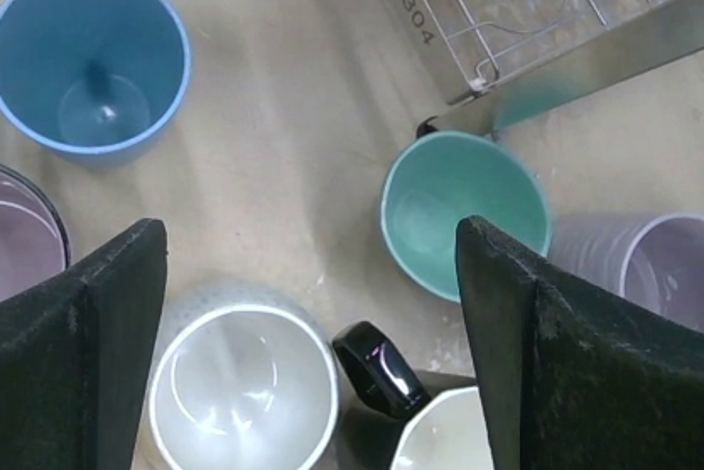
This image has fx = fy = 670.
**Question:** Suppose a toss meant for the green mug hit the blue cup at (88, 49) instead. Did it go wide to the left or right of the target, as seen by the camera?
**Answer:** left

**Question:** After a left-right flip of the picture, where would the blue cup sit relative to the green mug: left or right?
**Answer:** right

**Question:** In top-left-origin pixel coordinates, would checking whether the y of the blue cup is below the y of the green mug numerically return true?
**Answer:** yes

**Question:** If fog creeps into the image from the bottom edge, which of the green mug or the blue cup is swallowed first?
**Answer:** the green mug

